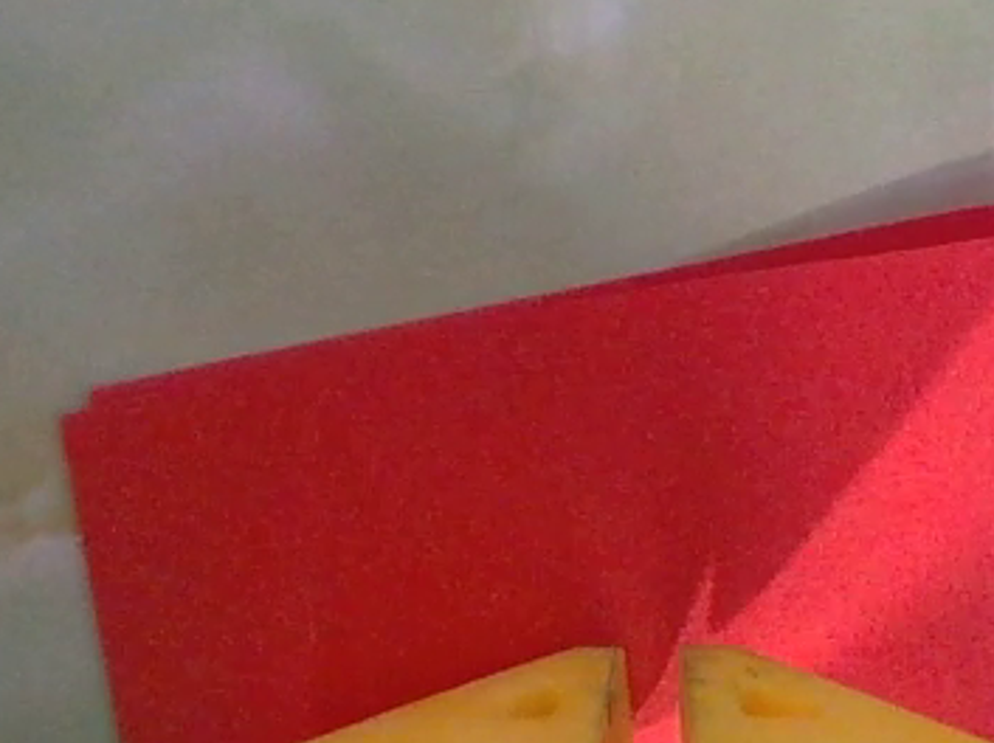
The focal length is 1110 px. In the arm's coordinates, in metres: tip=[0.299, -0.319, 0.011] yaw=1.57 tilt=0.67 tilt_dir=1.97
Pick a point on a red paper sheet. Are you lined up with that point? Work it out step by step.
Red paper sheet: at (832, 454)
Spot straight below the gripper: (646, 629)
Error right in the image ≈ 0.018 m
Error up in the image ≈ 0.013 m
Image right, in the arm's axes = (cos(yaw), sin(yaw)) = (cos(1.57), sin(1.57)) = (0.001, 1.000)
Image up, in the arm's axes = (-sin(yaw), cos(yaw)) = (-1.000, 0.001)
Move = error right × image right + error up × image up = 0.018 × (0.001, 1.000) + 0.013 × (-1.000, 0.001) = (-0.013, 0.018) m
New position = tip + move = (0.299, -0.319) + (-0.013, 0.018) = (0.286, -0.301) m
Distance to move = √((-0.013)² + 0.018²) = 0.022 m
Lined up (within 0.02 m)? 0.022 ≥ 0.02, so no
